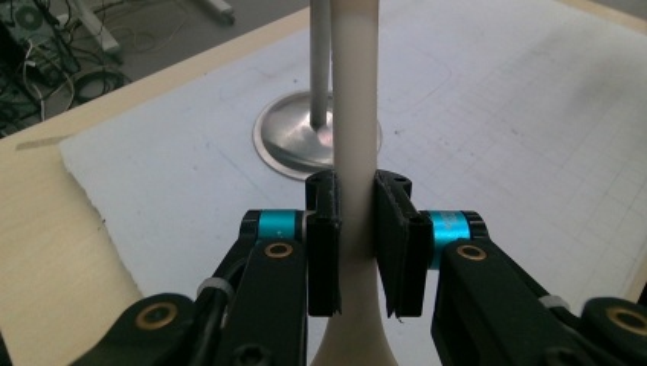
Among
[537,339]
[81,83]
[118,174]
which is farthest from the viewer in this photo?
[81,83]

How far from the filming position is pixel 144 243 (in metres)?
0.299

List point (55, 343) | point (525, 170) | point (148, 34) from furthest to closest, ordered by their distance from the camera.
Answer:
point (148, 34), point (525, 170), point (55, 343)

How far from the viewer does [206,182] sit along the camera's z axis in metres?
0.341

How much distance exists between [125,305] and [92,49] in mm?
1703

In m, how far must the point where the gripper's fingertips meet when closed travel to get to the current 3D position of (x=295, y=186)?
0.231

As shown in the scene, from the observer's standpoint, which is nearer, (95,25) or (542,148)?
(542,148)

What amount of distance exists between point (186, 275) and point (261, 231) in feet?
0.774

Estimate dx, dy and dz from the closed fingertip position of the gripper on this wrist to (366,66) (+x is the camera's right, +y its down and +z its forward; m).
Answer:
(0.003, -0.041, -0.017)

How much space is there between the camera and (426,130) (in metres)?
0.397

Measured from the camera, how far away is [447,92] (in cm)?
44.0

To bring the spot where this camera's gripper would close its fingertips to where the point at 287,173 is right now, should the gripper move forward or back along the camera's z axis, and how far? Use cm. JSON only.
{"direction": "forward", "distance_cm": 23.4}

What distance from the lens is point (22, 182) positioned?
13.43 inches

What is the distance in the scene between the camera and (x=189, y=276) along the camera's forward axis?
11.14 inches

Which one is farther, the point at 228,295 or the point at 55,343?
the point at 55,343

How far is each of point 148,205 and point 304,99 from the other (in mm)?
212

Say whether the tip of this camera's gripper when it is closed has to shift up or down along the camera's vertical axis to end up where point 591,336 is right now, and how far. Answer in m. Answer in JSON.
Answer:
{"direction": "down", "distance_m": 0.018}

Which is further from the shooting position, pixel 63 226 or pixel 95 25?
pixel 95 25

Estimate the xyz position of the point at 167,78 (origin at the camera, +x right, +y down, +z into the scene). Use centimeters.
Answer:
(-20.9, -14.0, 44.0)

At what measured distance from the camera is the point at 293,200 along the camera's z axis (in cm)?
33.2

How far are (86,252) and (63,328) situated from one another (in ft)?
0.210

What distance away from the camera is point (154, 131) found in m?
0.380

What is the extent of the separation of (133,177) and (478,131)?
0.392 metres

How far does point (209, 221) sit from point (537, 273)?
30.5cm

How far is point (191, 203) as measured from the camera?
1.070ft

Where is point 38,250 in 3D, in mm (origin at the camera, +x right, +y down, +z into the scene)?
(-254, 61, 293)

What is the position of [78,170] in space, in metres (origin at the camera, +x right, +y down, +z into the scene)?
(-0.256, -0.013, 0.343)
